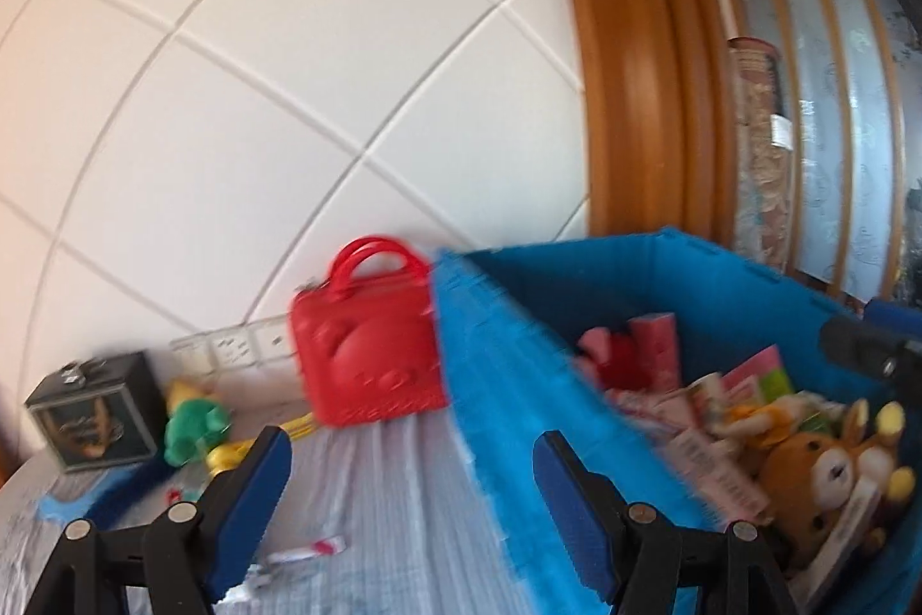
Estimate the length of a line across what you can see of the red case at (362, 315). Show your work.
Real span: about 28.9 cm
Opposite edges: (352, 243), (377, 419)
Apparent span = sqrt((377 - 352)^2 + (419 - 243)^2) = 178 px
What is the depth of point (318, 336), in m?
0.56
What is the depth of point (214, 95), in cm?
50.0
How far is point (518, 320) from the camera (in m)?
0.28
